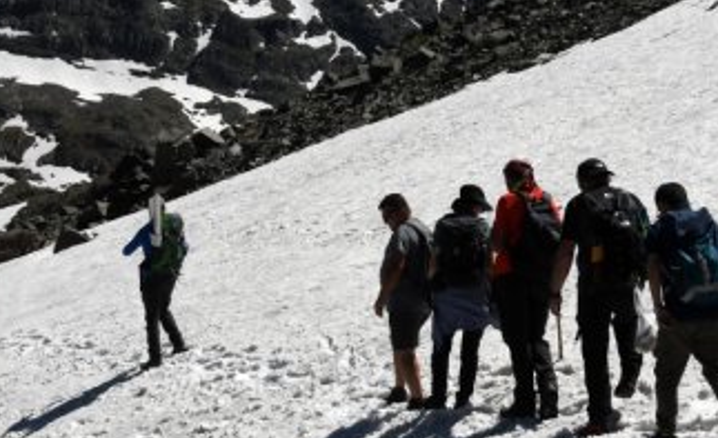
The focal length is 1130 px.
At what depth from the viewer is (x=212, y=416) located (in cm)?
1448

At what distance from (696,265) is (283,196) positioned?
22032 millimetres

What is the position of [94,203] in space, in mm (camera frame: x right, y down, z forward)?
(-10193, -648, 45300)

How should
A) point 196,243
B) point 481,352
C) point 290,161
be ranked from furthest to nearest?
point 290,161, point 196,243, point 481,352

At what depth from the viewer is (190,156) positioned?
1806 inches

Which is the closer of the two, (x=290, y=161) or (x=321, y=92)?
(x=290, y=161)

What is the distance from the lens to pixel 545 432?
10.7 metres

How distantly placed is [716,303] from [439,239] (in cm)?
353

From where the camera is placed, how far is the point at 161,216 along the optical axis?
17.2 metres

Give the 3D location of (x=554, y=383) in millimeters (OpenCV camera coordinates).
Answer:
(1906, 1598, 10968)

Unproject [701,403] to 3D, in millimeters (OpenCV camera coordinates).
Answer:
(3131, 1692, 10203)

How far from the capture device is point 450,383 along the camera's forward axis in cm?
1359

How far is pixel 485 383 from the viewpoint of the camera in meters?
12.8

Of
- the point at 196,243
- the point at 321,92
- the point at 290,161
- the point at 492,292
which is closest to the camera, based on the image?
the point at 492,292

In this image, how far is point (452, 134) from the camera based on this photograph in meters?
30.5

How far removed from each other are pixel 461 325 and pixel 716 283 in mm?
3362

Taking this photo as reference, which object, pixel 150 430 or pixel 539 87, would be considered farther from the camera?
pixel 539 87

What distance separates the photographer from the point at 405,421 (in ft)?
40.1

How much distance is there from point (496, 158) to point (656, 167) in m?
5.70

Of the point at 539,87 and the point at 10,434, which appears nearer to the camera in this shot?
the point at 10,434

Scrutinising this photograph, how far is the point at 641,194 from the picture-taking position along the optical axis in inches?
775

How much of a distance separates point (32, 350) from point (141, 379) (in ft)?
17.0

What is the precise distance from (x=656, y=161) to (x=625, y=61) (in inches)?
440
